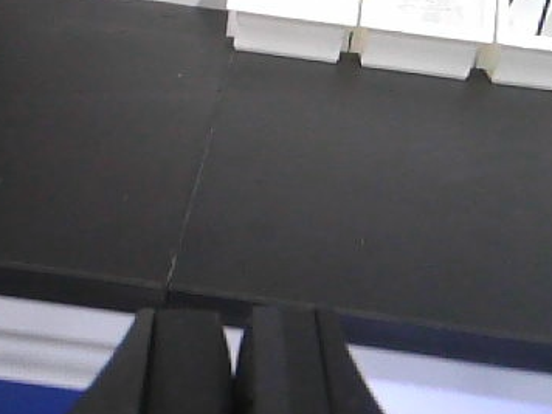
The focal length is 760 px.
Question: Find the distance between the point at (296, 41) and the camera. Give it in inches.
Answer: 35.9 in

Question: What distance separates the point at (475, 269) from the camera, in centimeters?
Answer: 51.9 cm

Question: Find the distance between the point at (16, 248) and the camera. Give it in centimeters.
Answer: 46.6 cm

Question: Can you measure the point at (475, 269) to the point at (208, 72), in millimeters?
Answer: 410 mm

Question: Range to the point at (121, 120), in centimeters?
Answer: 66.5 cm

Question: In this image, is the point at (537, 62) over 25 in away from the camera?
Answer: Yes

